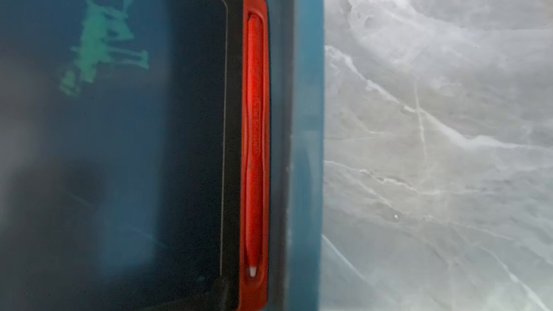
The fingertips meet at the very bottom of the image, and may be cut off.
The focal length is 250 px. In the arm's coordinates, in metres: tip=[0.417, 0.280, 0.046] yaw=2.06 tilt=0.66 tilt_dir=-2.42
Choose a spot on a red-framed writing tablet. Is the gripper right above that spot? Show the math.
Red-framed writing tablet: pixel (61, 120)
Spot straight below the gripper: (264, 281)
Error right in the picture ~ -0.058 m
Error up in the picture ~ 0.053 m
Picture right, in the arm's axes = (cos(yaw), sin(yaw)) = (cos(2.06), sin(2.06)) = (-0.470, 0.883)
Picture up, in the arm's axes = (-sin(yaw), cos(yaw)) = (-0.883, -0.470)
Move = error right * picture right + error up * picture up = -0.058 * (-0.470, 0.883) + 0.053 * (-0.883, -0.470) = (-0.020, -0.076) m
New position = tip + move = (0.417, 0.280) + (-0.020, -0.076) = (0.397, 0.204) m
Length of the move = sqrt((-0.020)**2 + (-0.076)**2) = 0.079 m
Lined up (within 0.02 m)? 0.079 >= 0.02, so no
